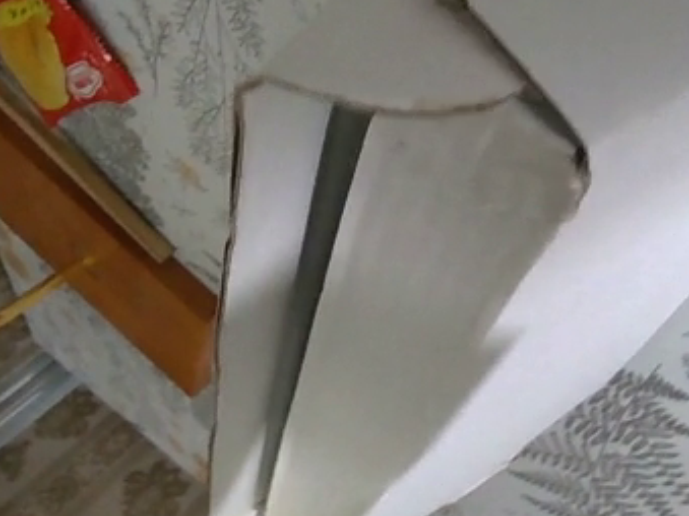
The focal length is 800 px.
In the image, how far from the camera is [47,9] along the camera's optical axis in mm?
388

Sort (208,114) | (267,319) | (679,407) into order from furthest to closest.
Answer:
1. (208,114)
2. (679,407)
3. (267,319)

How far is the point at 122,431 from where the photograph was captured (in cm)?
86.8

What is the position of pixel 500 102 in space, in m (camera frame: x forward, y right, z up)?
(0.082, 0.016, 0.016)

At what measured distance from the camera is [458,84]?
0.084 m

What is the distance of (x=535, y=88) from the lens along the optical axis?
0.082m

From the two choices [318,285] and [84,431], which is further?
[84,431]

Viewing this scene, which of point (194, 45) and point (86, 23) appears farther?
point (86, 23)

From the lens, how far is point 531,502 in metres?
0.385

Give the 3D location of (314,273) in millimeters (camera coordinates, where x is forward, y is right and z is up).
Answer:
(134, -5, -3)

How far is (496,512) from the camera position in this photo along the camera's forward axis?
412mm

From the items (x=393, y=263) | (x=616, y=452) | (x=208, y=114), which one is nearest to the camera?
(x=393, y=263)

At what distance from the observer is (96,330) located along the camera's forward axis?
2.218 feet

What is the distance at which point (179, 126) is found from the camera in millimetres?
391

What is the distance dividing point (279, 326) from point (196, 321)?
34.6 centimetres

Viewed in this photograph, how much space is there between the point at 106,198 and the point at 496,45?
0.418 meters

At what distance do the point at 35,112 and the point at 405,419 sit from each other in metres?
0.405

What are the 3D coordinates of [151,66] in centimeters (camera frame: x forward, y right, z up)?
(37.7, -9.0, 9.0)

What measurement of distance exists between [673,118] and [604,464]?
271mm

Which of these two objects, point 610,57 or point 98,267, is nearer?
point 610,57

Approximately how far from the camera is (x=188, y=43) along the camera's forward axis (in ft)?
1.137

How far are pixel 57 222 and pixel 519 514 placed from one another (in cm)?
34.1
